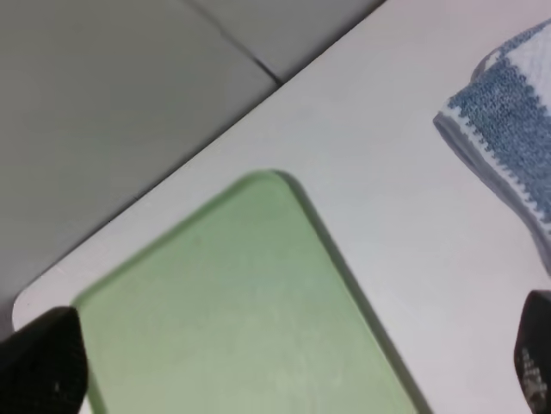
Pick the farther one: pixel x=417, y=277 or pixel x=209, y=198.
pixel x=209, y=198
camera to pixel x=126, y=195 distance pls
I need it in centimeters.
49.8 cm
Seen from the camera, which is farther off, pixel x=115, y=392 or pixel x=356, y=336?
pixel x=115, y=392
Between pixel x=183, y=316 and pixel x=451, y=184, which is nearer the lens?
pixel x=451, y=184
How far do you reckon pixel x=451, y=184 is from pixel x=183, y=316? I need it in centimeters.
25.5 cm
